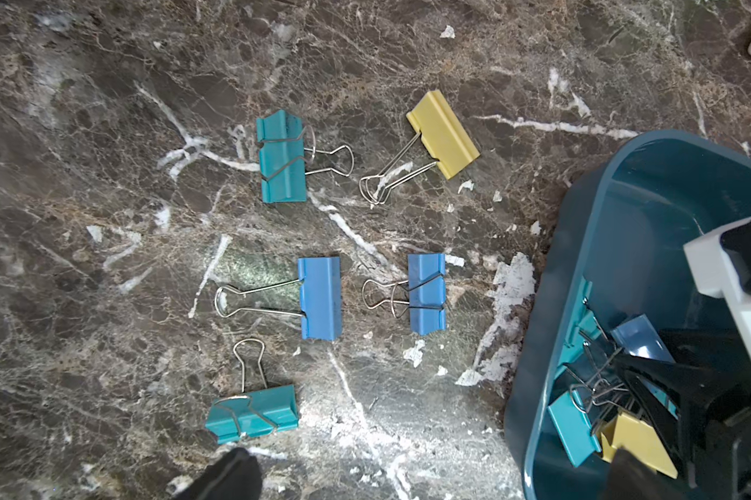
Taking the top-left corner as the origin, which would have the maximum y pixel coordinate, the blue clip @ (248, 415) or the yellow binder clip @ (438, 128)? the blue clip
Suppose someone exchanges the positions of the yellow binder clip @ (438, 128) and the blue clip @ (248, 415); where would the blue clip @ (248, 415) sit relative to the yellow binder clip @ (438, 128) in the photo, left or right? right
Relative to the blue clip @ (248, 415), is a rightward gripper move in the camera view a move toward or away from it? away from
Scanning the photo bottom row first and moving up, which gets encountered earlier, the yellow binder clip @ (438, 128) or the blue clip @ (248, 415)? the blue clip
